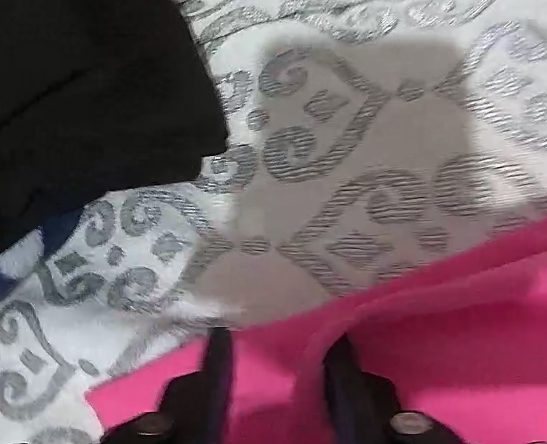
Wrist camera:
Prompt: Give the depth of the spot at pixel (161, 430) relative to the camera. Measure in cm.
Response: 7.5 cm.

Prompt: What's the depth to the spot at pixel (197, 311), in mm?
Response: 163 mm.

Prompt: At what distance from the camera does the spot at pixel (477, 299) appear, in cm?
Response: 11.8 cm.

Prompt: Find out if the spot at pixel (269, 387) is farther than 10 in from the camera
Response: No.

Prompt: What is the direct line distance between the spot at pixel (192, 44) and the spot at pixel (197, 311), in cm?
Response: 12.4 cm.

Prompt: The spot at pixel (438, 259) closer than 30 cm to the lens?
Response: Yes.

